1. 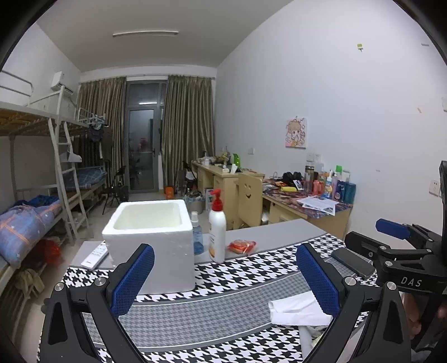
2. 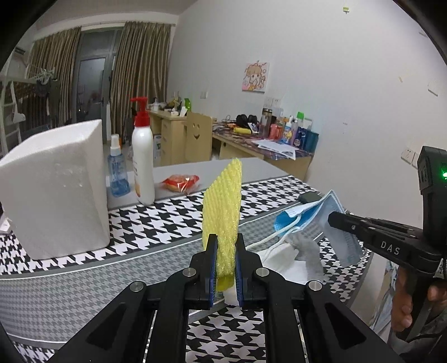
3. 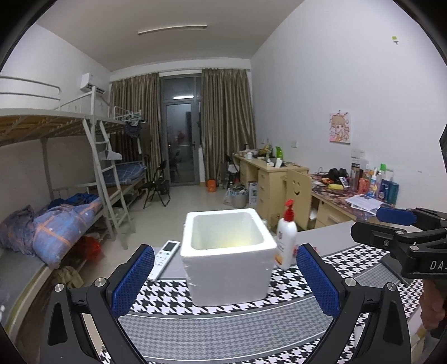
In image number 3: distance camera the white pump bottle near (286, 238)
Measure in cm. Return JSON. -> {"answer_cm": 40.4}
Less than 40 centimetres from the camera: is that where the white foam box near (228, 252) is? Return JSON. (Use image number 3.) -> {"answer": true}
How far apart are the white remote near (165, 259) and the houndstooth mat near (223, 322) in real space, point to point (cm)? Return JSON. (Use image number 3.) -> {"answer_cm": 25.7}
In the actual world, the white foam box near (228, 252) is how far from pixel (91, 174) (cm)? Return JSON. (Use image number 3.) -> {"answer_cm": 336.8}
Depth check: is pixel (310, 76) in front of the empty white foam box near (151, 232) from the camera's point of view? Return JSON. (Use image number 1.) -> {"answer": false}
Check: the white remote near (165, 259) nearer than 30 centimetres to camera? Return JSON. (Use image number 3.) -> {"answer": false}
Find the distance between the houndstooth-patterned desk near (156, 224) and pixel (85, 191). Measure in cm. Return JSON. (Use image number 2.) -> {"answer_cm": 14.1}
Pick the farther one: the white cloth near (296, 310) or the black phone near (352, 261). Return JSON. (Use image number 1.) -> {"answer": "black phone"}
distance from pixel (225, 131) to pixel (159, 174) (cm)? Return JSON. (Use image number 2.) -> {"answer_cm": 80.1}
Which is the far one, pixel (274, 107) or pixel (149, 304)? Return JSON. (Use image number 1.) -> {"answer": "pixel (274, 107)"}
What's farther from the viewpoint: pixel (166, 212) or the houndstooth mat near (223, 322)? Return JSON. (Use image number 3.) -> {"answer": "pixel (166, 212)"}
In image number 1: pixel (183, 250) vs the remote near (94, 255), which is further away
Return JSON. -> {"answer": "remote near (94, 255)"}
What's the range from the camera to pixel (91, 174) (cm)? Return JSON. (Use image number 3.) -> {"answer_cm": 249.5}
